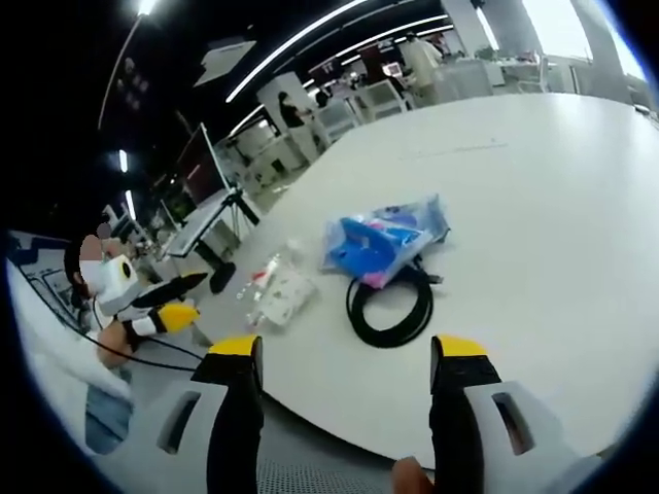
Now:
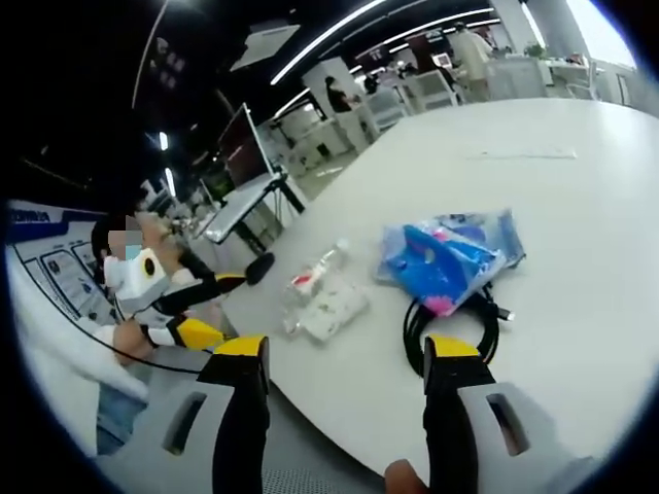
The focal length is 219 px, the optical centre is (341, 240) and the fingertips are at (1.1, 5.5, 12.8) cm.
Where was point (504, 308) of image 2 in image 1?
[433, 274]
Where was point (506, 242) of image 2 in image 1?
[433, 222]
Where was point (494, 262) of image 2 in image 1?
[419, 238]
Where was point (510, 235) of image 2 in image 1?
[436, 215]
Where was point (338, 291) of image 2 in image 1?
[289, 279]
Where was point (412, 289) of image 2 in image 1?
[351, 272]
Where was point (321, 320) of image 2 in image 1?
[277, 306]
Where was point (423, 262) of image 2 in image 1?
[360, 249]
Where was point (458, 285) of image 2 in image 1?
[389, 261]
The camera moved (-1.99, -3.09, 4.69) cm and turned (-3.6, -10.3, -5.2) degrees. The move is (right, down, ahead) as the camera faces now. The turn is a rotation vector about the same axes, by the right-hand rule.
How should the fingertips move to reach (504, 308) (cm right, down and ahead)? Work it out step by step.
Same point in image 1: (433, 274)
Lens distortion: too large to triangulate
Depth: about 17.9 cm
Right of the camera: about 17.5 cm
Down from the camera: about 7.3 cm
From the fingertips = (right, down, depth) - fingertips = (17.5, 7.3, 17.9) - (1.1, 5.5, 12.8) = (16.4, 1.8, 5.1) cm
Would closing now pinch that exact spot? no
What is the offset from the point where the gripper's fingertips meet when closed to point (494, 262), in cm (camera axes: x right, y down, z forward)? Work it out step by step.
Same point in image 1: (419, 238)
Lens distortion: too large to triangulate
Depth: about 18.7 cm
Right of the camera: about 16.1 cm
Down from the camera: about 2.3 cm
From the fingertips = (right, down, depth) - fingertips = (16.1, 2.3, 18.7) - (1.1, 5.5, 12.8) = (15.0, -3.2, 5.9) cm
Would closing now pinch that exact spot? no
